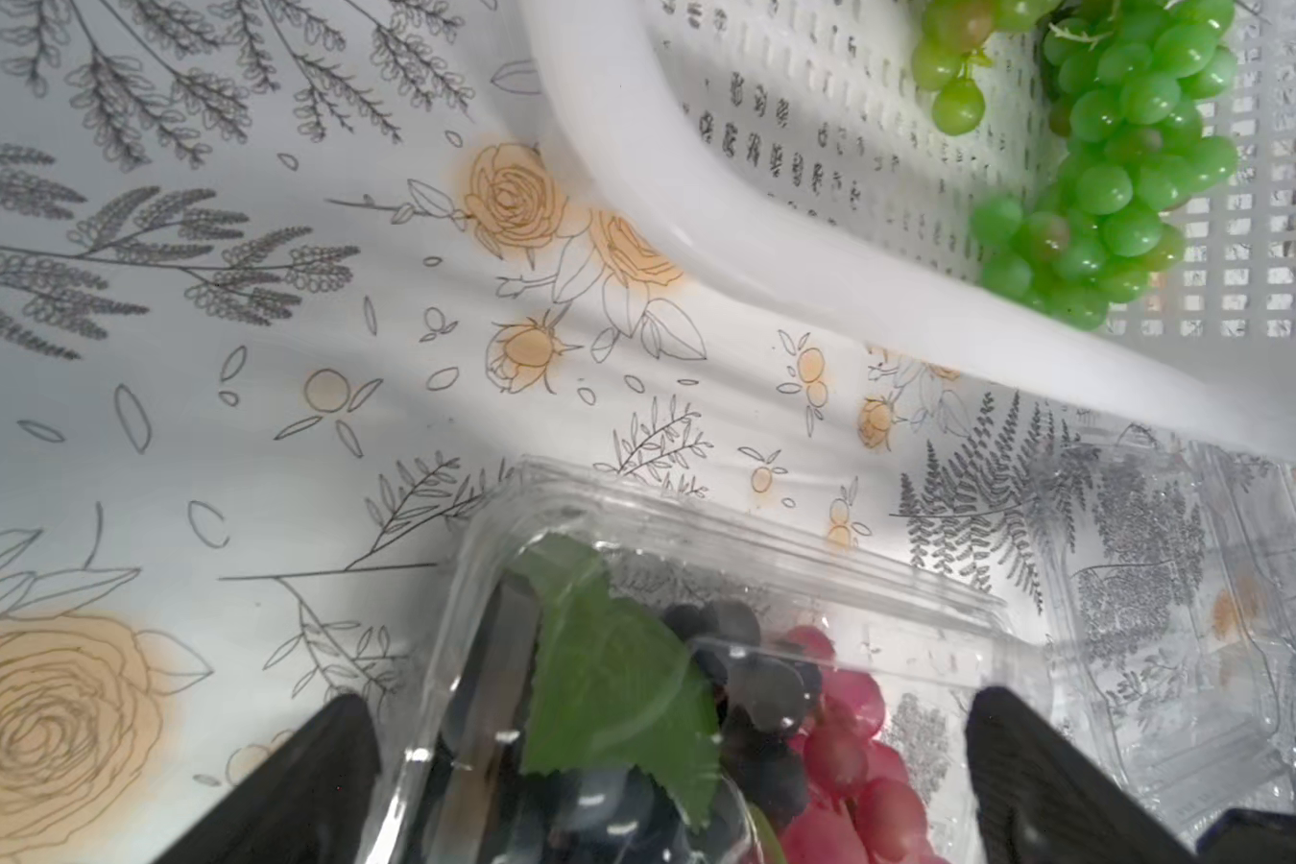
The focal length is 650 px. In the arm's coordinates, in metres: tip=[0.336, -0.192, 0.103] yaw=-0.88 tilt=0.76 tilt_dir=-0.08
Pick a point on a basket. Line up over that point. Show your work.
Basket: at (720, 40)
Where the gripper would land: (477, 576)
Error right in the image ≈ 0.072 m
Error up in the image ≈ 0.147 m
Image right, in the arm's axes = (cos(yaw), sin(yaw)) = (cos(-0.88), sin(-0.88)) = (0.637, -0.771)
Image up, in the arm's axes = (-sin(yaw), cos(yaw)) = (0.771, 0.637)
Move = error right · image right + error up · image up = 0.072 · (0.637, -0.771) + 0.147 · (0.771, 0.637) = (0.159, 0.038) m
New position = tip + move = (0.336, -0.192) + (0.159, 0.038) = (0.495, -0.154) m
Length of the move = √(0.159² + 0.038²) = 0.163 m
Lined up before moving (within 0.02 m)? 0.163 ≥ 0.02, so no
